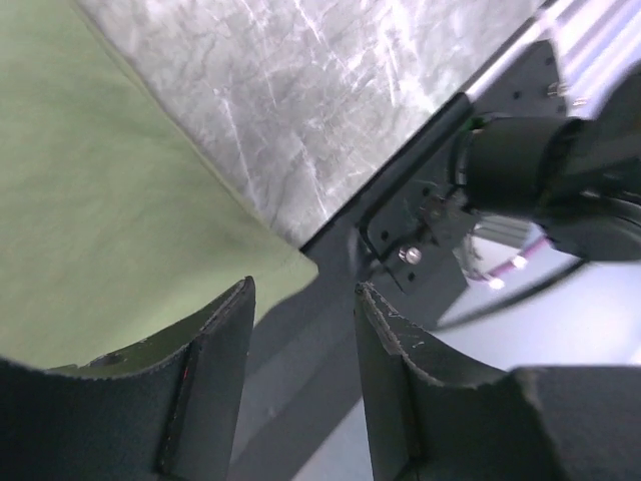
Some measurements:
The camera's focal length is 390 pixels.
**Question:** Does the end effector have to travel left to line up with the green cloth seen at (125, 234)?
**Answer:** yes

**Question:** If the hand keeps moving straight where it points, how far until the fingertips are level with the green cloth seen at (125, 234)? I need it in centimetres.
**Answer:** 3.3

